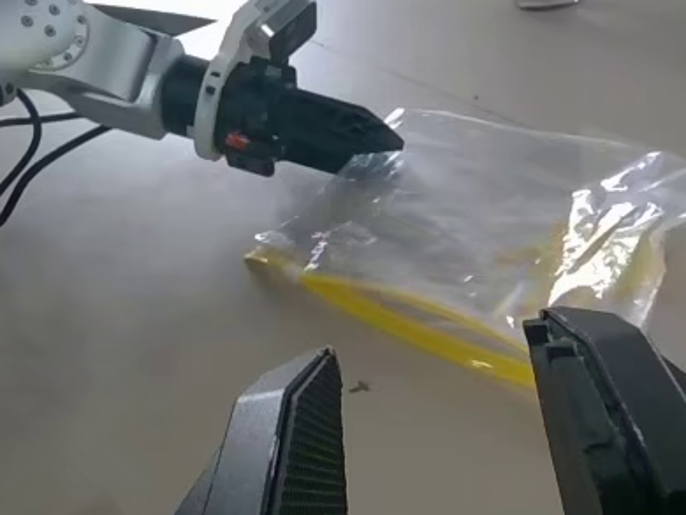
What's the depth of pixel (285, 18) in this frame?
Approx. 401 mm
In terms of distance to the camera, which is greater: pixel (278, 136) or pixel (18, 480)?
Pixel (278, 136)
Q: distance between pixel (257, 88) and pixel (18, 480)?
Approx. 236 mm
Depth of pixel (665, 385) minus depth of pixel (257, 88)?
Approx. -332 mm
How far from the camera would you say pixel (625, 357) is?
Approx. 73 mm
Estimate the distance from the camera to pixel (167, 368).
Approx. 344 mm
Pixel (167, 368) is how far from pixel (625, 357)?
Approx. 298 mm
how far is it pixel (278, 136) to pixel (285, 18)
Approx. 66 mm
